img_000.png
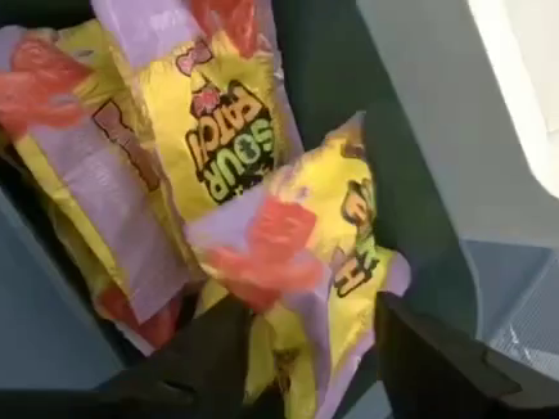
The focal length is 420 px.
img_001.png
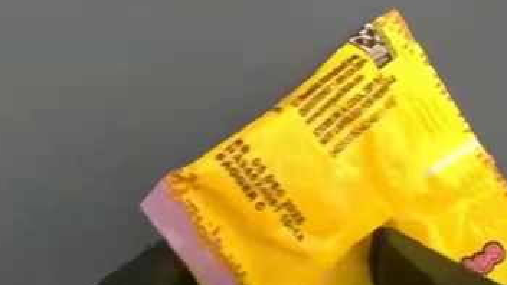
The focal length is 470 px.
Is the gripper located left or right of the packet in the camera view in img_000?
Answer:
right
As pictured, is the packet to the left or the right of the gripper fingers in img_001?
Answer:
right
